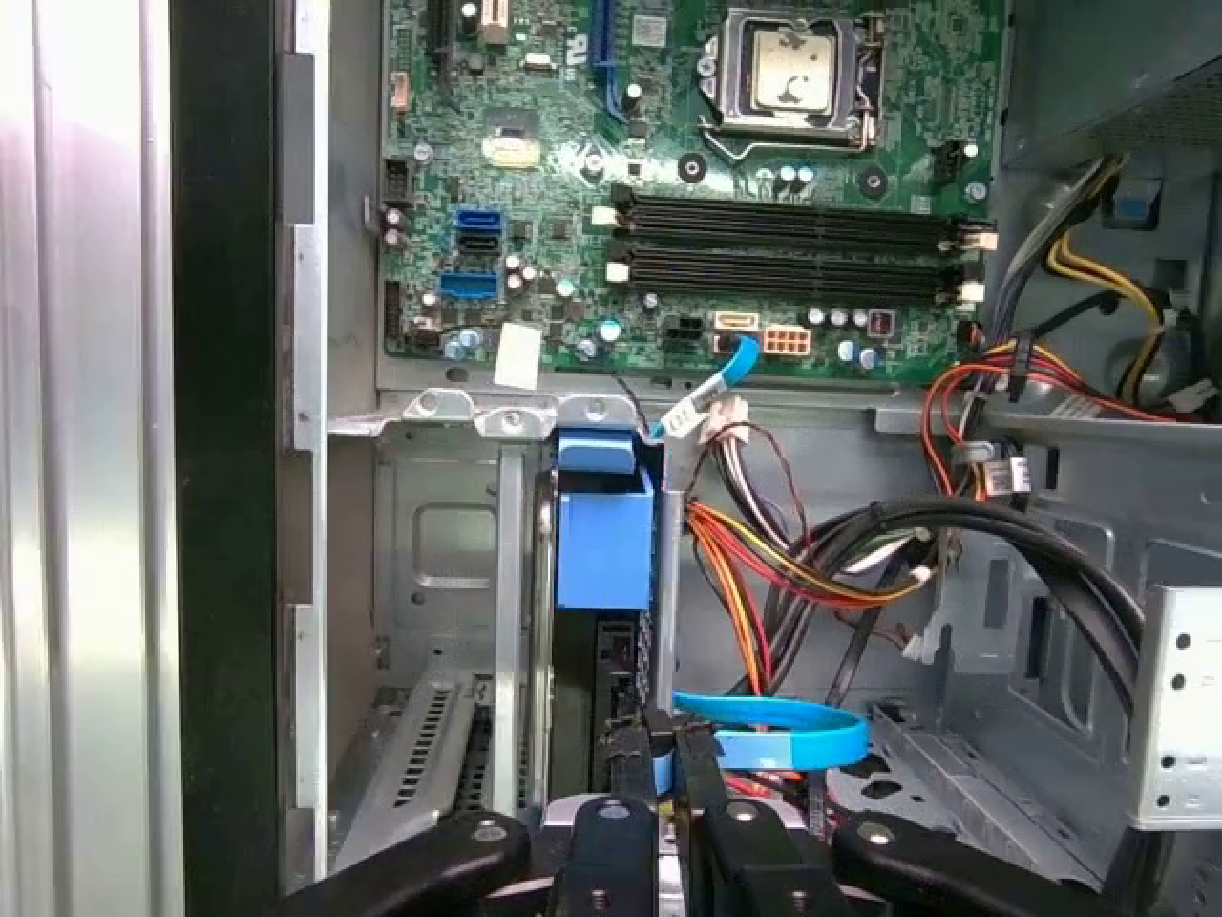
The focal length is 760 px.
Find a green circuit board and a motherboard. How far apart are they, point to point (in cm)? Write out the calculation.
Green circuit board: pixel (527, 86), depth ≈ 29.3 cm
Motherboard: pixel (646, 182), depth ≈ 30.0 cm
Gap across the image ≈ 5.8 cm
Depth gap = 30.0 − 29.3 = 0.7 cm
Total distance = √(gap across the image² + depth gap²) = √(5.8² + 0.7²) = 5.8 cm
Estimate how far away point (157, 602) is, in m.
0.148
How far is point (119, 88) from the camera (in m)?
0.140
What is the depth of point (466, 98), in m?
0.291
